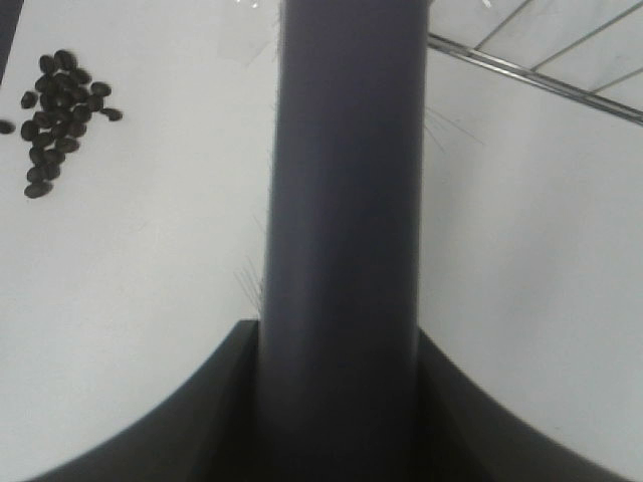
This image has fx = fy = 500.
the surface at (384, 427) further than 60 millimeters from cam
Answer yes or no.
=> yes
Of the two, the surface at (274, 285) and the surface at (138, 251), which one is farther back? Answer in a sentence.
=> From the camera's viewpoint, the farther of the surface at (274, 285) and the surface at (138, 251) is the surface at (138, 251).
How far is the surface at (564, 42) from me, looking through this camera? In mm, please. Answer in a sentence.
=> The distance between the camera and the surface at (564, 42) comes out to 291 millimeters.
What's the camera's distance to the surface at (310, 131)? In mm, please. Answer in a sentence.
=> Along the camera's viewing axis, the surface at (310, 131) is 96 millimeters out.
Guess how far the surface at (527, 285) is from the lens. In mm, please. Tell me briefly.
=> The surface at (527, 285) is at a depth of 289 millimeters.
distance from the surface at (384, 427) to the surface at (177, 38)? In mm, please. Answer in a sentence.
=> The surface at (177, 38) lies at a distance from the surface at (384, 427) of about 237 millimeters.
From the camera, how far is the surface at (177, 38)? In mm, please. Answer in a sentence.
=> Along the camera's viewing axis, the surface at (177, 38) is 265 millimeters out.
